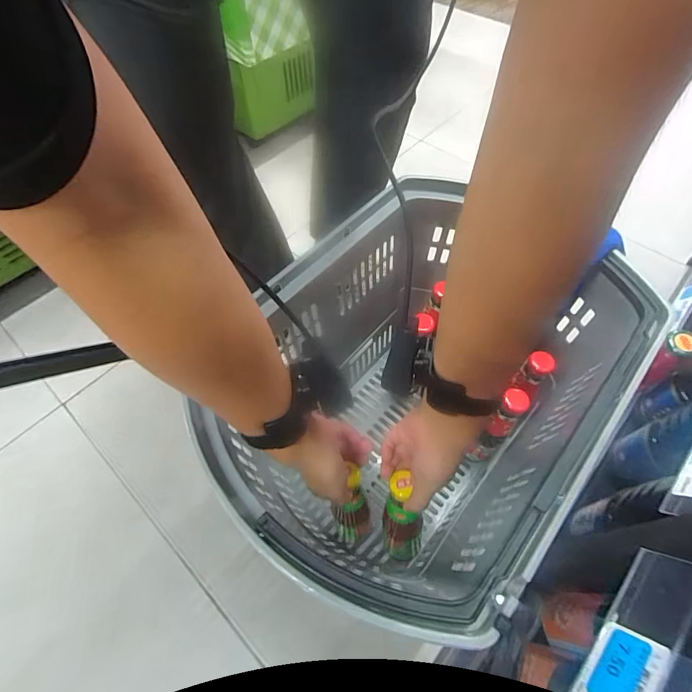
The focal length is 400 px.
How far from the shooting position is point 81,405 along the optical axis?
81.9 centimetres

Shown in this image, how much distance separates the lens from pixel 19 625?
634 millimetres

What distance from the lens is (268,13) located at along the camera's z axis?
0.88 meters

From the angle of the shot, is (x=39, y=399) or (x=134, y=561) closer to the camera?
(x=134, y=561)

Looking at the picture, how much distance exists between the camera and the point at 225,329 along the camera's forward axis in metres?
0.25

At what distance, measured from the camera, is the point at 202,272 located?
24.0cm

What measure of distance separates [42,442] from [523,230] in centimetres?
93.2

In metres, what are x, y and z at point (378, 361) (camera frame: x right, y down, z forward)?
(0.063, 0.030, 0.770)

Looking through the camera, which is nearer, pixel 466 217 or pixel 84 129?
pixel 84 129

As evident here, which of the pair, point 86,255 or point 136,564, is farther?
point 136,564

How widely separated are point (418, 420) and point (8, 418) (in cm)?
87.2

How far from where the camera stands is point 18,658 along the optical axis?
0.62m

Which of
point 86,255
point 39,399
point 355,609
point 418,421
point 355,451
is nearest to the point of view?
point 86,255

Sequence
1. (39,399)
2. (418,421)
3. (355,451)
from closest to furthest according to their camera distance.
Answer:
(418,421) < (355,451) < (39,399)

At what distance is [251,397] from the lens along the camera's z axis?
0.945 ft

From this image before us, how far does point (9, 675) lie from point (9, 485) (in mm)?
300

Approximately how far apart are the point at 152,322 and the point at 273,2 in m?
0.98

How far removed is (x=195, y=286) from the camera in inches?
9.34

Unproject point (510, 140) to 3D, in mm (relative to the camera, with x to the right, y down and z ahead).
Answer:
(91, -113, 219)

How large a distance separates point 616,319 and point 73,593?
35.34 inches

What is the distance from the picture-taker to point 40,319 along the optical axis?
883mm

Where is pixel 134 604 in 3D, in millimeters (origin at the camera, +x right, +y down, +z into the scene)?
(-350, 428, 658)

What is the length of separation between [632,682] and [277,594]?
53.1 centimetres
